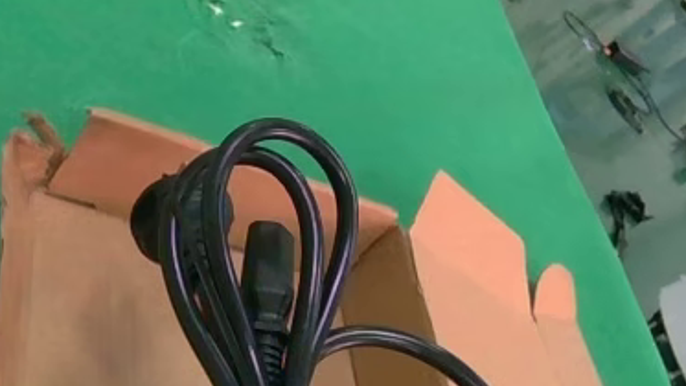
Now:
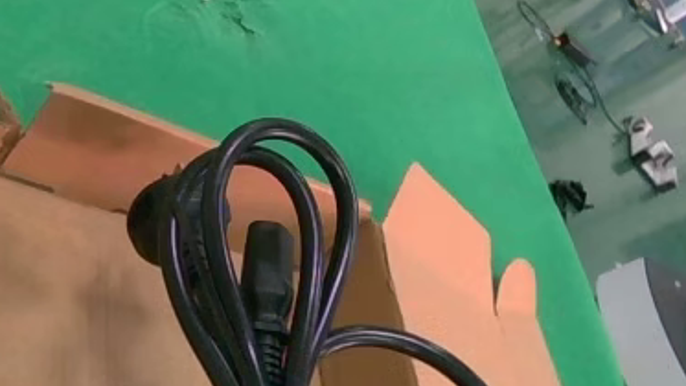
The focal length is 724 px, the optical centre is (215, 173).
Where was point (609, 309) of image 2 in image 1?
[675, 323]
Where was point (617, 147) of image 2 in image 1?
[676, 156]
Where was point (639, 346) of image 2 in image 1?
out of view
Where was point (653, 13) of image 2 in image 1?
out of view
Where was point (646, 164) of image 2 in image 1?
out of view
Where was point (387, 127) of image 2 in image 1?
[418, 140]
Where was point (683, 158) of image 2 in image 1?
out of view
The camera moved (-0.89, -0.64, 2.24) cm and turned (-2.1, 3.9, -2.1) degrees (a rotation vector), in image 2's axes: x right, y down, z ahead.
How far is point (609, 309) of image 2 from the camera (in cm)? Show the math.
In image 1: (675, 323)
Lens distortion: small
Corrected for the turn = (675, 323) rotated by (2.1, -3.9, 2.1) degrees = (601, 305)
Shift in x = 601 - 609 = -8 px, too small to triangulate
Depth by eye ≈ 205.6 cm
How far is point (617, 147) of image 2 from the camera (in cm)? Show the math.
In image 1: (676, 156)
Lens distortion: small
Corrected for the turn = (676, 156) rotated by (2.1, -3.9, 2.1) degrees = (611, 146)
Shift in x = 611 - 617 = -6 px, too small to triangulate
Depth by eye ≈ 346.5 cm
